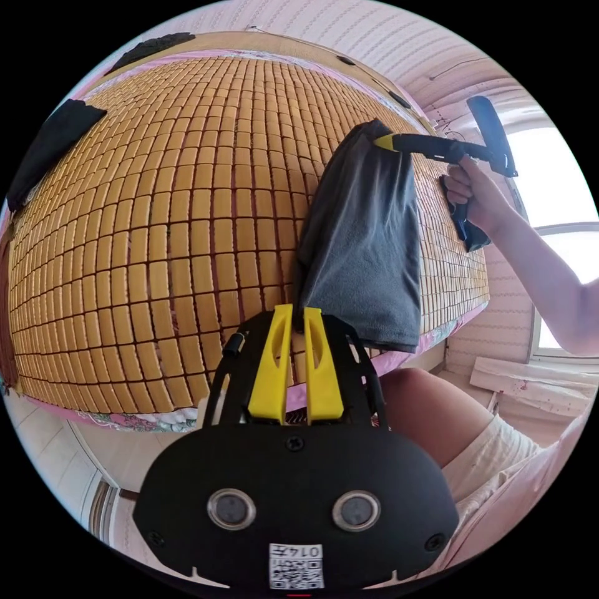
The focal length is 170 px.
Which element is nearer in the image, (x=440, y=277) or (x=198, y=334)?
(x=198, y=334)

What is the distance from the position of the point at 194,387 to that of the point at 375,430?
0.635ft

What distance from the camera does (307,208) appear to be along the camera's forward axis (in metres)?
0.224

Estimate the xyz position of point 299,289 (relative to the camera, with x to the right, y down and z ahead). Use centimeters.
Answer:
(-0.4, -1.8, 20.7)

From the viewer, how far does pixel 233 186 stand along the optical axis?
0.183 meters

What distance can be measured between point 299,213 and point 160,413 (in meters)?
0.316

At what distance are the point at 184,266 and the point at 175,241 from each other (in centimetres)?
3.2

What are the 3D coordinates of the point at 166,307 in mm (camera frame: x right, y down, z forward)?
(-147, 3, 158)

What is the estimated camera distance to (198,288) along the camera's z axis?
17.3 cm

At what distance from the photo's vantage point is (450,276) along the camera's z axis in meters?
0.418

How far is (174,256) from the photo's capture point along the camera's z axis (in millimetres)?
161

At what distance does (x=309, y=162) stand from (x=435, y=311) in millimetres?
431

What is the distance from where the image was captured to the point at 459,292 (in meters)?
0.459

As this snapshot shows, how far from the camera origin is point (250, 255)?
19.5 cm

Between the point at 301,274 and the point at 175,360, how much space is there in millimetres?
177

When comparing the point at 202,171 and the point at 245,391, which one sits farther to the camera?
the point at 202,171

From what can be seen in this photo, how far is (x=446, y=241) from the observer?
0.422 m

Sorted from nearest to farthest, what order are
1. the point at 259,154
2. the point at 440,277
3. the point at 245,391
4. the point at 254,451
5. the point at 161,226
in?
the point at 254,451 → the point at 245,391 → the point at 161,226 → the point at 259,154 → the point at 440,277

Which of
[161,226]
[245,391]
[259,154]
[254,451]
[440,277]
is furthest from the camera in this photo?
[440,277]

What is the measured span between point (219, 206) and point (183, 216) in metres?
0.045

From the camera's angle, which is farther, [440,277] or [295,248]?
[440,277]

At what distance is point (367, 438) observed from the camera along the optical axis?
46 millimetres

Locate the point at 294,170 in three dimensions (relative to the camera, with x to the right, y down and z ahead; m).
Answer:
(-0.012, -0.201, 0.218)
